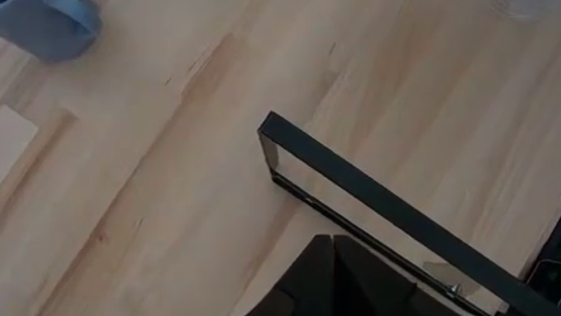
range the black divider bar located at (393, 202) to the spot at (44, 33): 30.1 cm
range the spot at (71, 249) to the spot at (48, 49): 16.9 cm
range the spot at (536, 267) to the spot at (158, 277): 31.6 cm
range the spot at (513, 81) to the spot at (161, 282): 34.2 cm
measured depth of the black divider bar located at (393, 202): 17.0 cm
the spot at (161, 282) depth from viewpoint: 34.9 cm
